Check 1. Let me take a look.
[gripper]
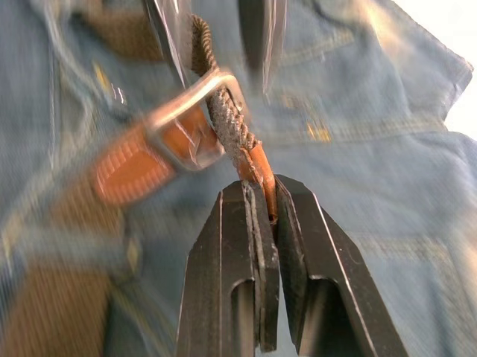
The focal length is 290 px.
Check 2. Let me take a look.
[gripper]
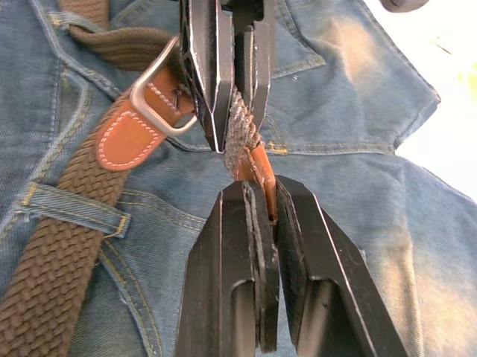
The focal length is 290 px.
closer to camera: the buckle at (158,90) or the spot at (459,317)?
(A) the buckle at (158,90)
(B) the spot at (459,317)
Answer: (A) the buckle at (158,90)
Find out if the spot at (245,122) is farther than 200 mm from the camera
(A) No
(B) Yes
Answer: (A) No
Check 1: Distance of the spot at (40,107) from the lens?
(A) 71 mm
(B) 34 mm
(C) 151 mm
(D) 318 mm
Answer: (C) 151 mm
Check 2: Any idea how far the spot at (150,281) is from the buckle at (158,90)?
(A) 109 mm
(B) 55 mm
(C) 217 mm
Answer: (A) 109 mm
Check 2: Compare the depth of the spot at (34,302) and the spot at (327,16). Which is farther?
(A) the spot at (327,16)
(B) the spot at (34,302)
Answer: (A) the spot at (327,16)
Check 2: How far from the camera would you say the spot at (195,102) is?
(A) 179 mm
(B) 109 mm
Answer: (B) 109 mm
